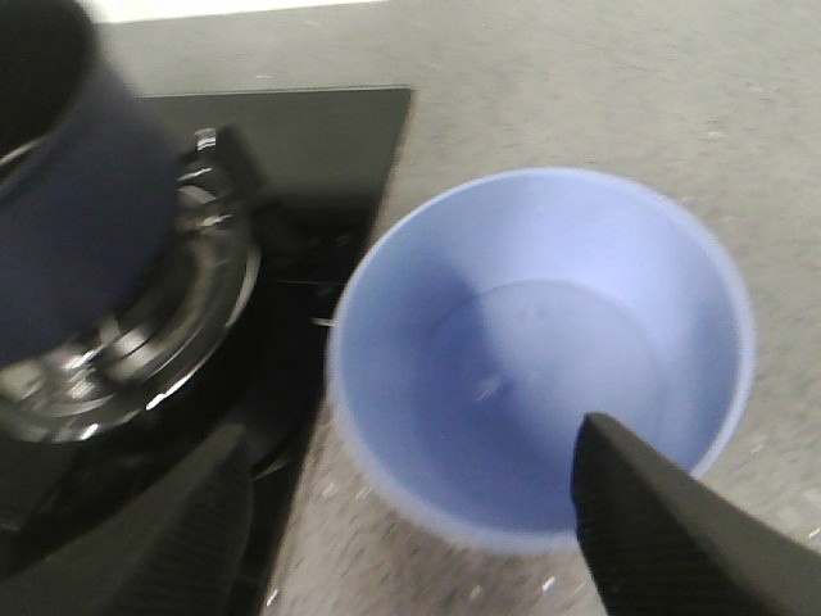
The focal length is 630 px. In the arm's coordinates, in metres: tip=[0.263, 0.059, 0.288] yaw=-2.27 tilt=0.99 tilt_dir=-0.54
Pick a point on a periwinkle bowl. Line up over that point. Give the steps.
Periwinkle bowl: pixel (539, 348)
Where the gripper would land: (522, 605)
Offset right in the picture ≈ 0.022 m
Offset up in the picture ≈ 0.104 m
Picture right, in the arm's axes = (cos(yaw), sin(yaw)) = (cos(-2.27), sin(-2.27)) = (-0.644, -0.765)
Picture up, in the arm's axes = (-sin(yaw), cos(yaw)) = (0.765, -0.644)
Move = offset right · picture right + offset up · picture up = 0.022 · (-0.644, -0.765) + 0.104 · (0.765, -0.644) = (0.065, -0.084) m
Goal = tip + move = (0.263, 0.059) + (0.065, -0.084) = (0.328, -0.025) m
Length of the move = √(0.065² + (-0.084)²) = 0.106 m
Lined up before moving (within 0.02 m)? 0.106 ≥ 0.02, so no
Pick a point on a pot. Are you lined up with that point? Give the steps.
Pot: pixel (64, 207)
Where the gripper would land: (522, 605)
Offset right in the picture ≈ -0.146 m
Offset up in the picture ≈ 0.132 m
Picture right, in the arm's axes = (cos(yaw), sin(yaw)) = (cos(-2.27), sin(-2.27)) = (-0.644, -0.765)
Picture up, in the arm's axes = (-sin(yaw), cos(yaw)) = (0.765, -0.644)
Move = offset right · picture right + offset up · picture up = -0.146 · (-0.644, -0.765) + 0.132 · (0.765, -0.644) = (0.195, 0.027) m
Goal = tip + move = (0.263, 0.059) + (0.195, 0.027) = (0.458, 0.086) m
Length of the move = √(0.195² + 0.027²) = 0.197 m
Lined up (within 0.02 m)? 0.197 ≥ 0.02, so no
